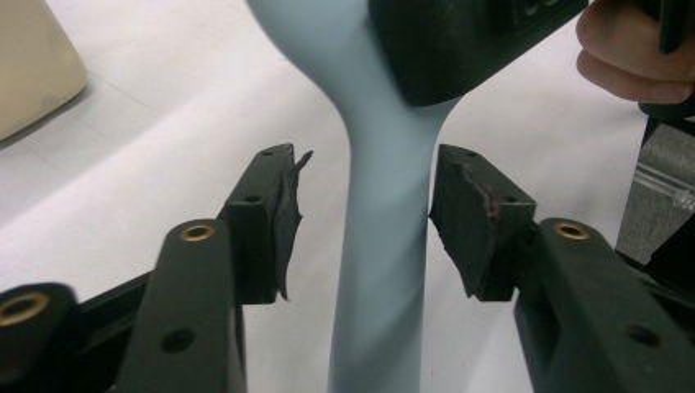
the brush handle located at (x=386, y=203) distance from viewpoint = 4 inches.
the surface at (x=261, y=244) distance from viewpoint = 3 inches.
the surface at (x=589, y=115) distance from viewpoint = 10 inches.
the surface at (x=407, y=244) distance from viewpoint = 4 inches.
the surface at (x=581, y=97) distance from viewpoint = 10 inches.
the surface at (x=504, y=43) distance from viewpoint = 3 inches.
